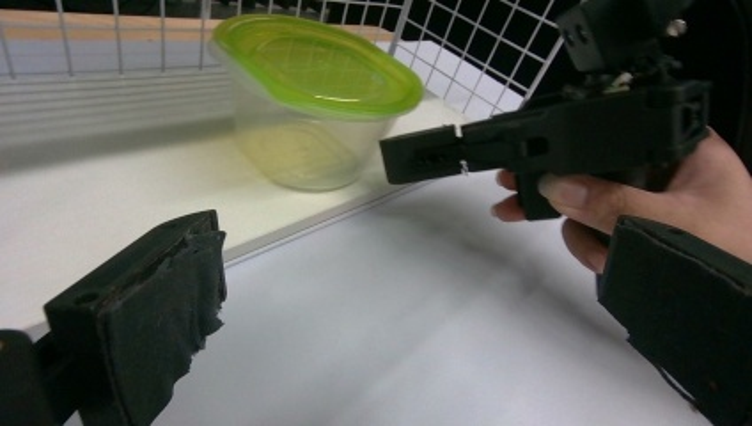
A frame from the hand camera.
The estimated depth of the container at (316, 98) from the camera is 16.9 cm.
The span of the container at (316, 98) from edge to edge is 9.6 cm.
